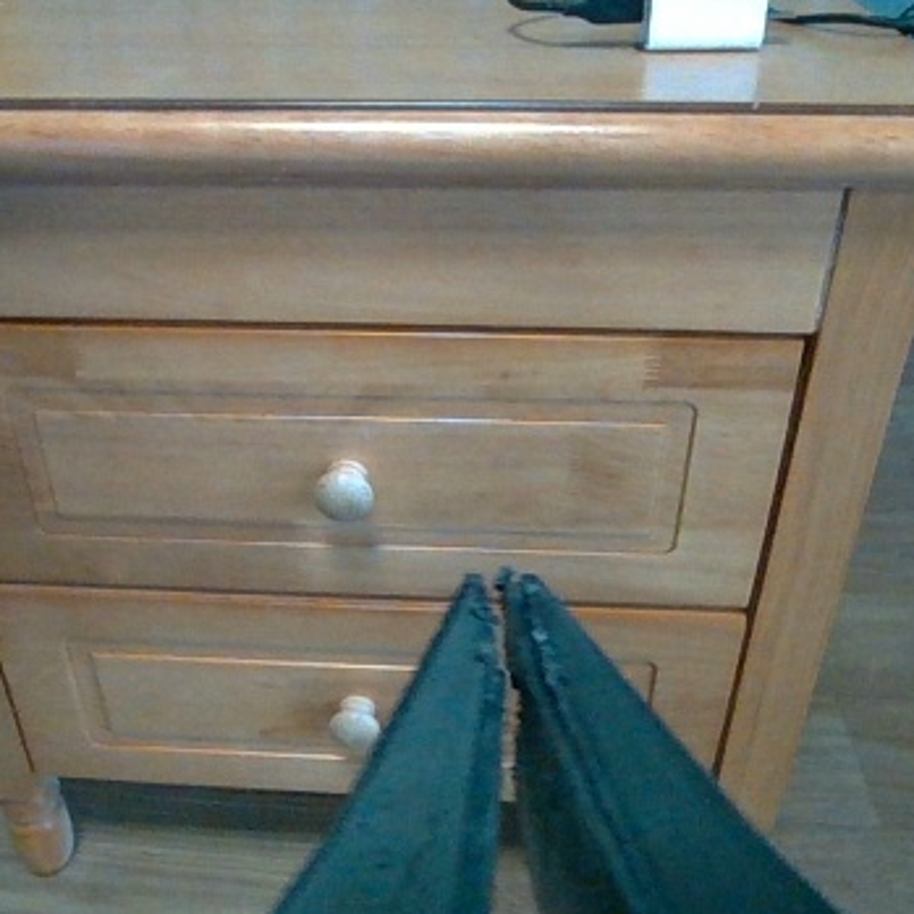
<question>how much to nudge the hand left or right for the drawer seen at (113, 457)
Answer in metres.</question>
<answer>left by 0.131 m</answer>
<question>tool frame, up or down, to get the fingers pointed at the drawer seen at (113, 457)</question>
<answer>down</answer>
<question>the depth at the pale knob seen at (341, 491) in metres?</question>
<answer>about 0.438 m</answer>
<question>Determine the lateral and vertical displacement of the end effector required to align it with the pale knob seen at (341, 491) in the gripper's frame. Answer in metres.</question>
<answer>left by 0.030 m and down by 0.195 m</answer>
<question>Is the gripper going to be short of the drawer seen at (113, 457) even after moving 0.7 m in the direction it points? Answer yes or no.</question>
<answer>no</answer>
